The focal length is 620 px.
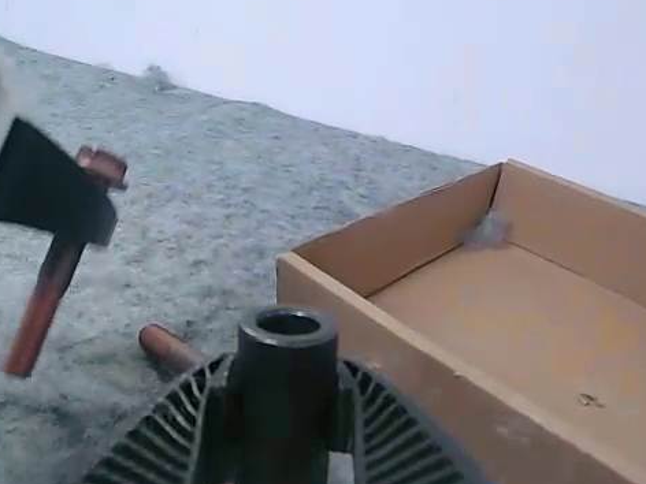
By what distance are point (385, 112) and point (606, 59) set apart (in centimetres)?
14.7

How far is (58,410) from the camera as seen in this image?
0.201 meters

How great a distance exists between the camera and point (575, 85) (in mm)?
389

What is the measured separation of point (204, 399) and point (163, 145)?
1.033 ft

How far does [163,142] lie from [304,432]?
32.2 centimetres

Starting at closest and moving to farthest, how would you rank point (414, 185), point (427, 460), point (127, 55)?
point (427, 460) → point (414, 185) → point (127, 55)

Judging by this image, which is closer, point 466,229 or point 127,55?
point 466,229

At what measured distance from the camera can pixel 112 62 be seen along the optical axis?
1.844 feet

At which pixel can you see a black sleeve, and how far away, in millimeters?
[283,439], 115 millimeters

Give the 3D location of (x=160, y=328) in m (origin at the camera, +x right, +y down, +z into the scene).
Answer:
(-0.059, 0.031, 0.222)

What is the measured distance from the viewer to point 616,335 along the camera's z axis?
0.251 meters

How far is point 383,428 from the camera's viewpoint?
104 mm

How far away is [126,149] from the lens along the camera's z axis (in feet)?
1.270

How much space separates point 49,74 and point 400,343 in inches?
18.20

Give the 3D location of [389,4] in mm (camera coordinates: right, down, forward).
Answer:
(45, -161, 422)

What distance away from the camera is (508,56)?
400 millimetres

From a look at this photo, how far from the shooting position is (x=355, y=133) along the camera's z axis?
1.477ft

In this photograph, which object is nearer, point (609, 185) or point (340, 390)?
point (340, 390)
